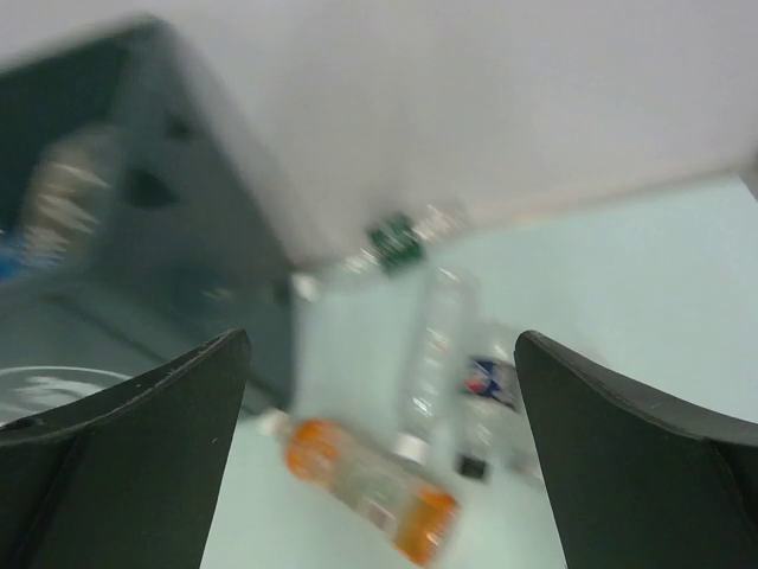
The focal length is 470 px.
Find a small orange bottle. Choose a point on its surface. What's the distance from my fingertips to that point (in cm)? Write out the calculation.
Where the fingertips would meet: pixel (380, 340), depth ≈ 14.9 cm
Small orange bottle: pixel (411, 510), depth ≈ 39.2 cm
Forward = object depth - fingertip depth = 39.2 - 14.9 = 24.3 cm
Right of the fingertips ≈ 2.4 cm
Down from the fingertips ≈ 17.2 cm
Distance = √(forward² + right² + down²) = √(24.3² + 2.4² + 17.2²) = 29.9 cm
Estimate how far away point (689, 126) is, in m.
0.53
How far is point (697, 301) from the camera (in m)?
0.48
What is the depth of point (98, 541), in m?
0.07
